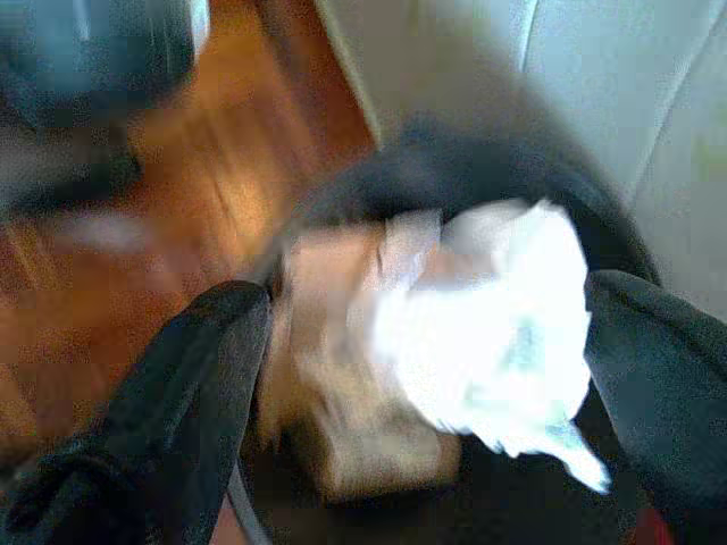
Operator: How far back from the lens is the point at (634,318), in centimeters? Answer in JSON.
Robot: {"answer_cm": 8.1}
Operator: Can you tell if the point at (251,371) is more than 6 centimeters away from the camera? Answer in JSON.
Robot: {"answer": true}
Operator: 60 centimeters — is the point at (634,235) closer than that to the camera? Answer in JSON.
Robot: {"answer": true}
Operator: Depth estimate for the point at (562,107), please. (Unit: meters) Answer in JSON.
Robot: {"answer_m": 0.296}
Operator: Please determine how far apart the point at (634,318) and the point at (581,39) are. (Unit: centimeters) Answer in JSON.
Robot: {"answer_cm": 24.3}
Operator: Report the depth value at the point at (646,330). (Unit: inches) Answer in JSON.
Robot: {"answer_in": 3.1}
